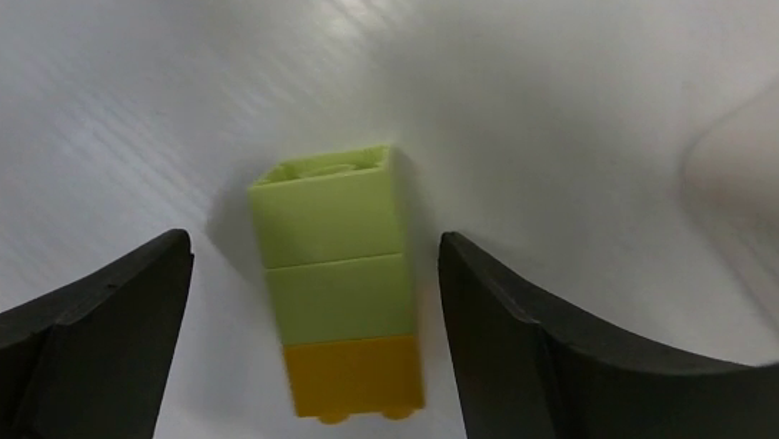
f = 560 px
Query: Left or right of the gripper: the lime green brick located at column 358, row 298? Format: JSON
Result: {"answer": "right"}
